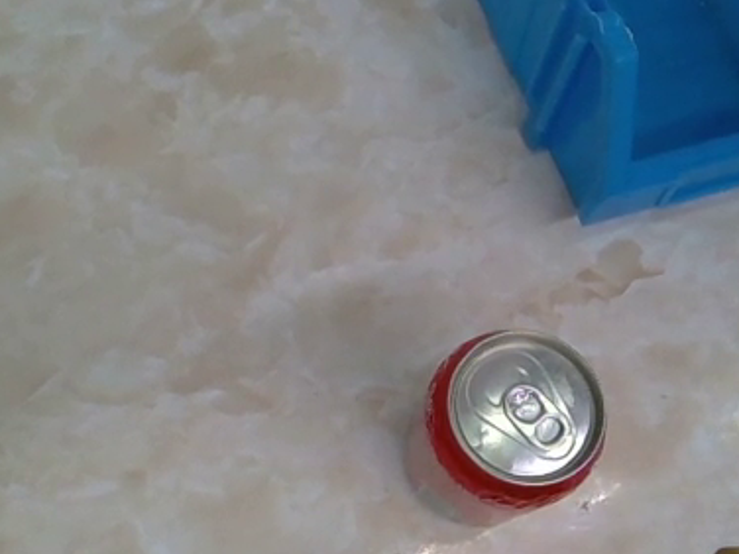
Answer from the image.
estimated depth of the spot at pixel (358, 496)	0.367 m
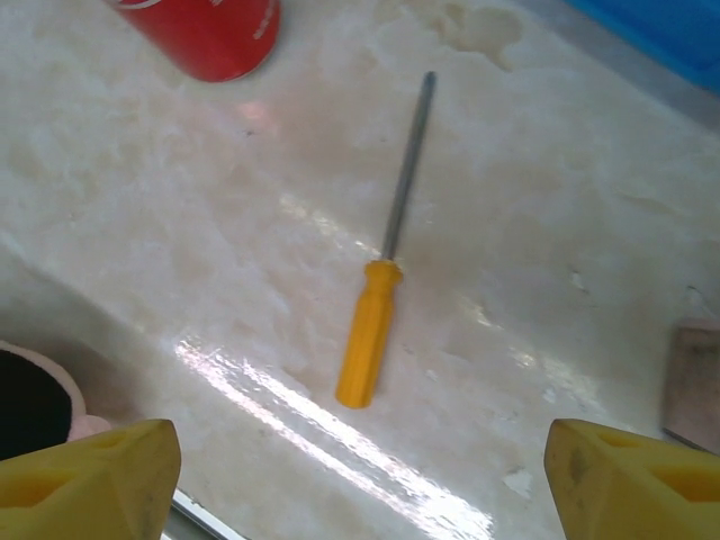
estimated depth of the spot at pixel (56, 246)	0.244 m
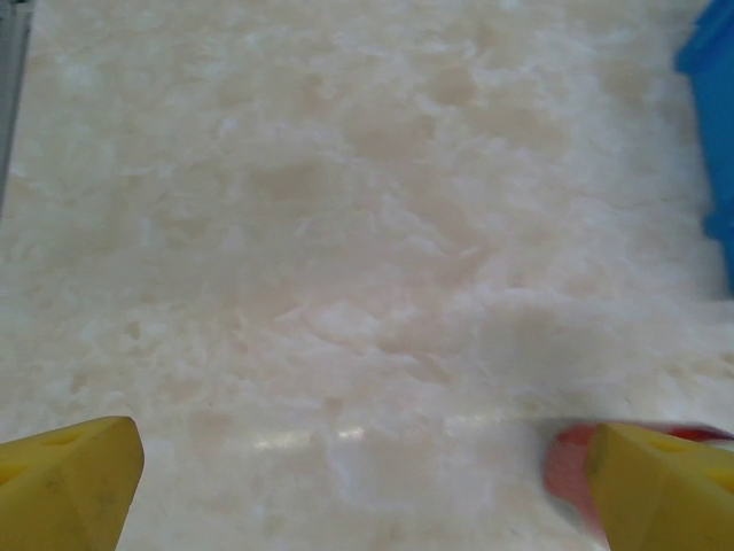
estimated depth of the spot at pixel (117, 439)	0.085 m
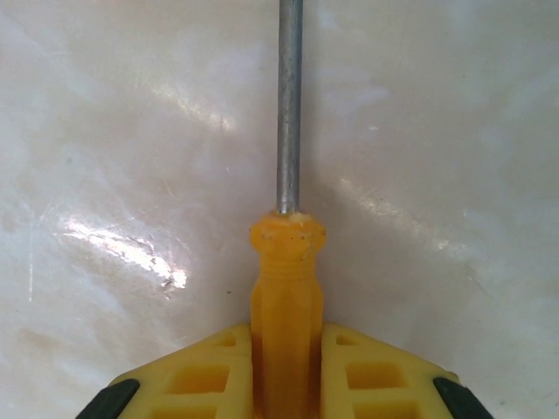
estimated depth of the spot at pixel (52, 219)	0.092 m
